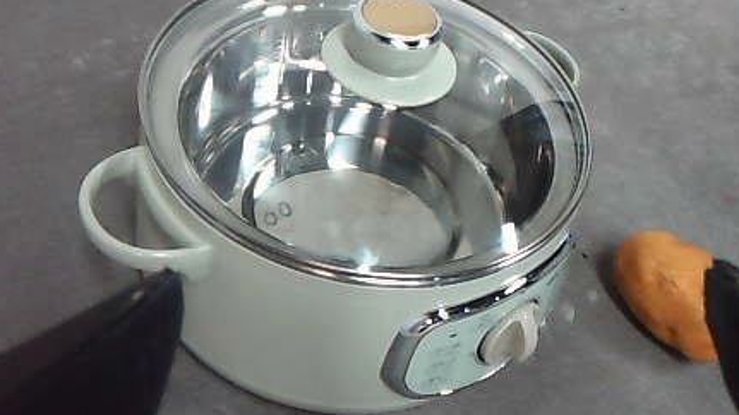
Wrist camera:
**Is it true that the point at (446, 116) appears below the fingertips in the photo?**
no

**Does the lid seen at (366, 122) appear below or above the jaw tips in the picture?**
above

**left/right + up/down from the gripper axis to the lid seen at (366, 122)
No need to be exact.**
left by 2 in, then down by 4 in

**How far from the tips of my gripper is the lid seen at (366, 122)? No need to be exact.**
around 16 in

